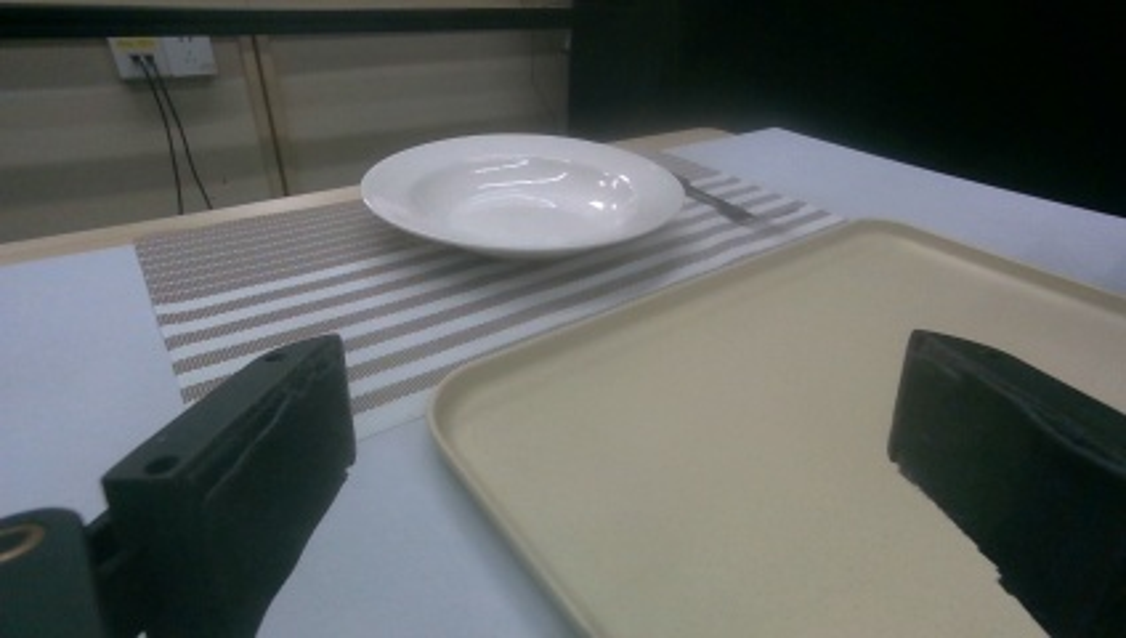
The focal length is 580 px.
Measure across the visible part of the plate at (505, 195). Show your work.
True size ≈ 20.1 cm
Edges: (365, 196), (681, 196)
Apparent size = 681 − 365 = 316 px
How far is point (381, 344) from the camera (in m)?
0.281
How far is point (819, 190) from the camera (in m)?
0.508
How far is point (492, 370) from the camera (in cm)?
25.3
